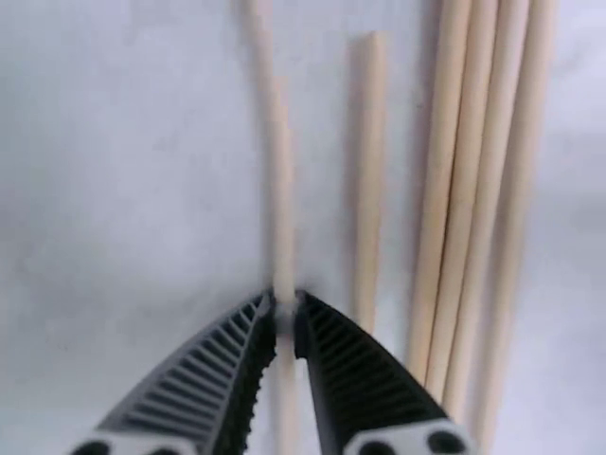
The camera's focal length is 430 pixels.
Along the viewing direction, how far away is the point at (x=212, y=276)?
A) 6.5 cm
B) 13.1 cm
B
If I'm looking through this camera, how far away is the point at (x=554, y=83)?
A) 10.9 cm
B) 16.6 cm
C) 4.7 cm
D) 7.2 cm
A
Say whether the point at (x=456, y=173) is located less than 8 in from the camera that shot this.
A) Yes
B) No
A
